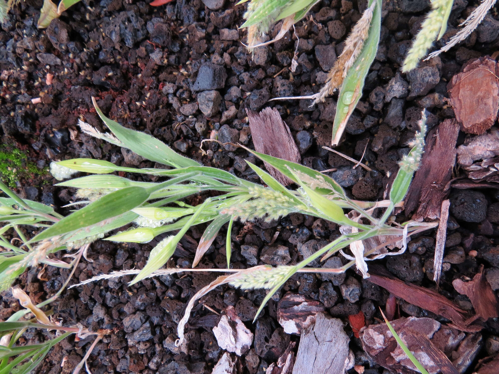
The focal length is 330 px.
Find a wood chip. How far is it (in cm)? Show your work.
Pixel: (421, 298)
Opposite edges: (369, 271), (480, 327)
Size in pixels = sqrt((480 - 369)^2 + (327 - 271)^2) = 124 px
Actual size: about 6.9 cm
Distance from the camera = focal length * actual size / size in pixels = 330 * 6.9 / 124 = 18.4 cm
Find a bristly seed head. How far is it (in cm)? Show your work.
Pixel: (262, 206)
Opposite edges: (220, 212), (294, 202)
Size in pixels = sqrt((294 - 220)^2 + (212 - 202)^2) = 75 px
Actual size: about 3.1 cm
Distance from the camera = focal length * actual size / size in pixels = 330 * 3.1 / 75 = 13.6 cm
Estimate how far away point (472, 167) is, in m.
0.179
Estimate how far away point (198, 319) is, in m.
0.212
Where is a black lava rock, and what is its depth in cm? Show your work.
Pixel: (468, 206)
Opposite edges: (450, 200), (486, 211)
Size in pixels = sqrt((486 - 450)^2 + (211 - 200)^2) = 38 px
Actual size: about 2.1 cm
Distance from the camera = focal length * actual size / size in pixels = 330 * 2.1 / 38 = 18.2 cm
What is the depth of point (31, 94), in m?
0.233
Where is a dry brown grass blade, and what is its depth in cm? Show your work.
Pixel: (205, 292)
Opposite edges: (175, 341), (265, 265)
Size in pixels = sqrt((265 - 175)^2 + (341 - 265)^2) = 118 px
Actual size: about 6.4 cm
Distance from the camera = focal length * actual size / size in pixels = 330 * 6.4 / 118 = 17.9 cm
